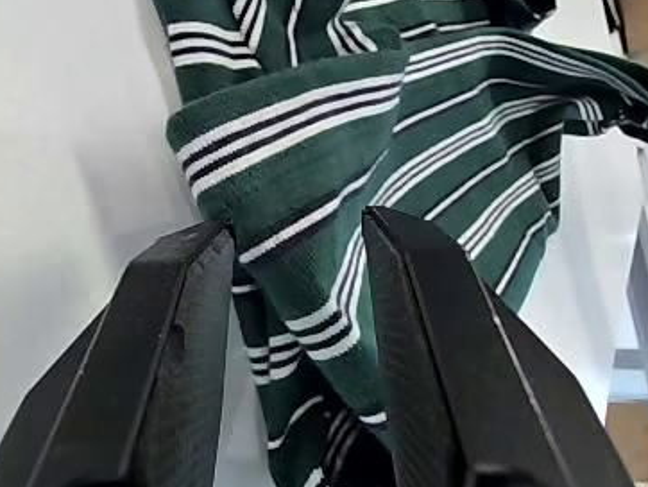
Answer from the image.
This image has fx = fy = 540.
Q1. What depth would a depth sensor at the camera report for the spot at x=145, y=418? Roughly is fine. Spell it out.
A1. six centimetres

Q2. Need depth of the spot at x=95, y=86 from the camera. Roughly is fine. Spell it out.
A2. eleven centimetres

Q3. As seen in the photo, which lies farther from the camera: the spot at x=489, y=20 or the spot at x=306, y=174?
A3. the spot at x=489, y=20

Q4. Distance from the spot at x=272, y=156 to the spot at x=29, y=133? Roughly is fine. Spell it out.
A4. five centimetres

Q5. Check which of the spot at x=192, y=74 and the spot at x=272, y=156 is farther from the camera.
A5. the spot at x=192, y=74

Q6. How far would I have to move to get from the spot at x=306, y=174 to the spot at x=489, y=20 in a straight line? Roughly is fine. Spell it out.
A6. twenty-six centimetres

Q7. Report the point-to-point distance between the spot at x=145, y=418 and the spot at x=95, y=86. Roughly is fine. Spell it out.
A7. eight centimetres

Q8. Can you tell how far the spot at x=29, y=133 is from the camera? Roughly is fine. Spell it out.
A8. ten centimetres

